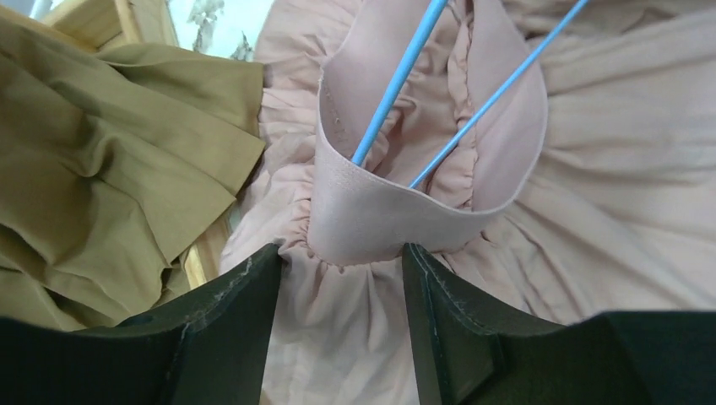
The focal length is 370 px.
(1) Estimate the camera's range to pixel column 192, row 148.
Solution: Around 11.7 inches.
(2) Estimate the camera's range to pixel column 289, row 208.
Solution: Around 6.5 inches.
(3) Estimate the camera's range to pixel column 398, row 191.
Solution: Around 4.8 inches.
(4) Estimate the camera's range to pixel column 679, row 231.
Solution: Around 7.6 inches.
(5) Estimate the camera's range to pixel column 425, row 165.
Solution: Around 9.0 inches.
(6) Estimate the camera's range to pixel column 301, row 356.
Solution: Around 6.2 inches.
